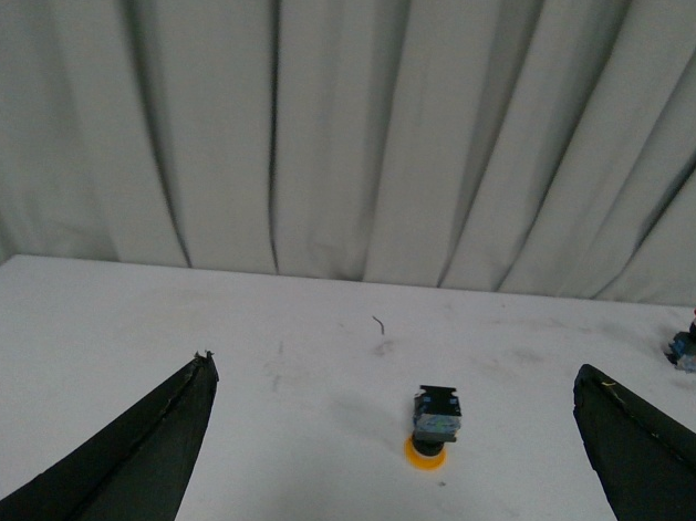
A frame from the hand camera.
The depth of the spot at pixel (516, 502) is 15 in.
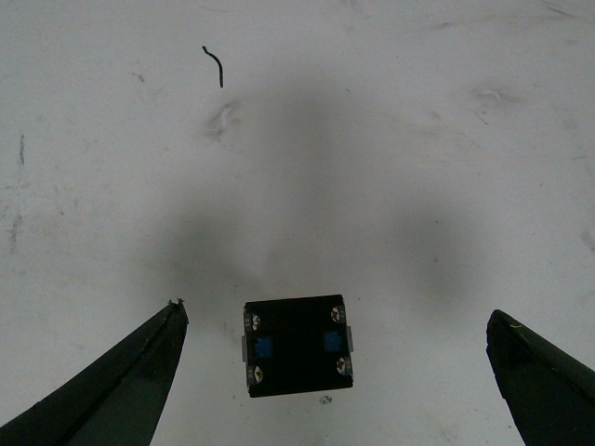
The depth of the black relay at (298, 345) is 5 in.
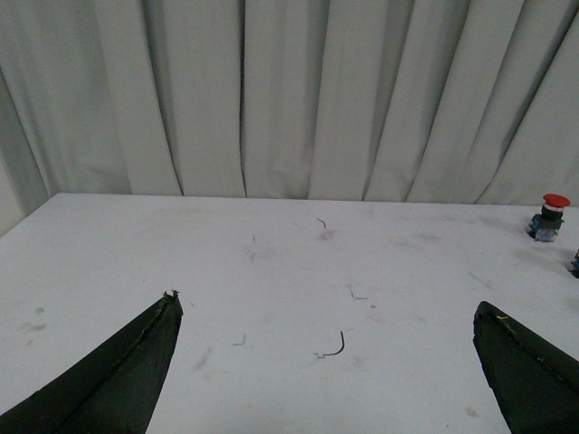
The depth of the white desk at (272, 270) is 20 in.
